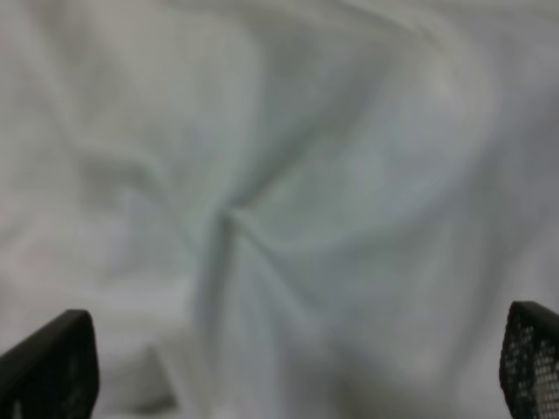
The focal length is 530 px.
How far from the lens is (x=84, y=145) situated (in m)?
0.260

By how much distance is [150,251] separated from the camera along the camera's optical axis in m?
0.250

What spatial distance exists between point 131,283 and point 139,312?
0.047 feet

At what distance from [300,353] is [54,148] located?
0.154m

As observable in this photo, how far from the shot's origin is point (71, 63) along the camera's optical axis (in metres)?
0.265

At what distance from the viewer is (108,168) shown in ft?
0.841

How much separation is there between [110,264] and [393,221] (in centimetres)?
13.4

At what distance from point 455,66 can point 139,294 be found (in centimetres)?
17.3

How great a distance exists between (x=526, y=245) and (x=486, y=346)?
1.72 inches

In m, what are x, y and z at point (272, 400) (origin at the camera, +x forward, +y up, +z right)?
(0.234, -0.083, -0.004)

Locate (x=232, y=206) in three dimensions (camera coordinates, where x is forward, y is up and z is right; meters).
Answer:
(0.242, 0.002, -0.022)

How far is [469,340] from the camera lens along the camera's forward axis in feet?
0.712

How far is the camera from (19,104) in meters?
0.270

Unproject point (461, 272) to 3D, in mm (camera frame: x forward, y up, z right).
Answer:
(219, -26, 74)

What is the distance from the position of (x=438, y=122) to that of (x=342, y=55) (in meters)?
0.051

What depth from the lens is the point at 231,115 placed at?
243 mm

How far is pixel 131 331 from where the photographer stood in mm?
251

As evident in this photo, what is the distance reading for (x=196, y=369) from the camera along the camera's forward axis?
243 millimetres
